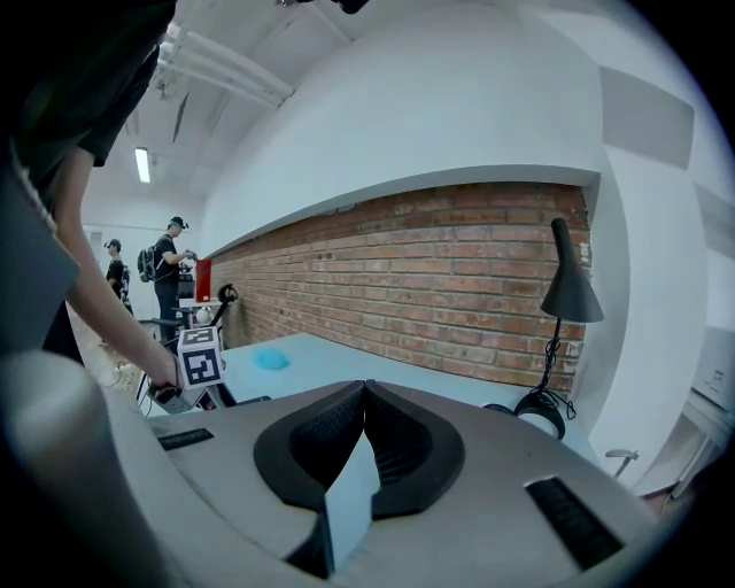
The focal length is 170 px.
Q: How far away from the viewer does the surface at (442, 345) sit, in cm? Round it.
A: 58 centimetres
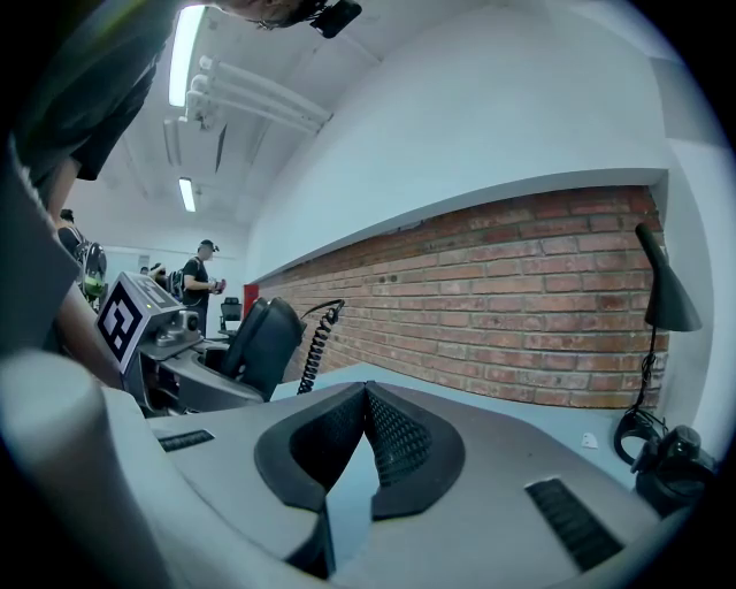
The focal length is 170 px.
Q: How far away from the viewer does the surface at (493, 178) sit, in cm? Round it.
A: 38 centimetres
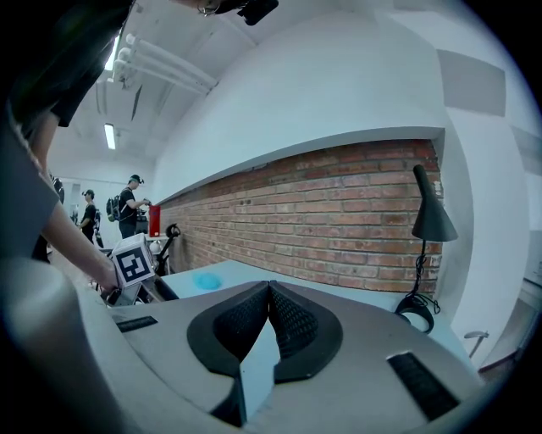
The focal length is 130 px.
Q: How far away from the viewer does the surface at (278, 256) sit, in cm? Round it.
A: 72 centimetres
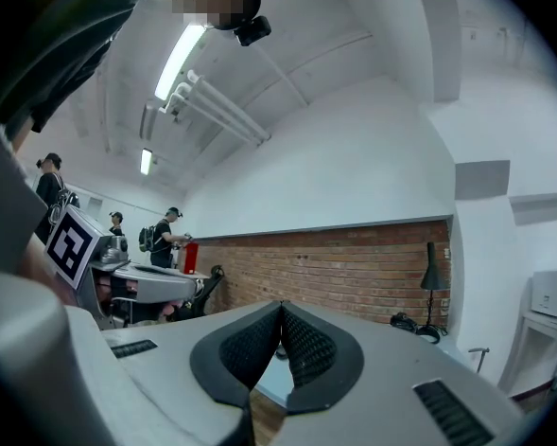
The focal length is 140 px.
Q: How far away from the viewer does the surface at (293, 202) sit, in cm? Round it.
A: 126 centimetres
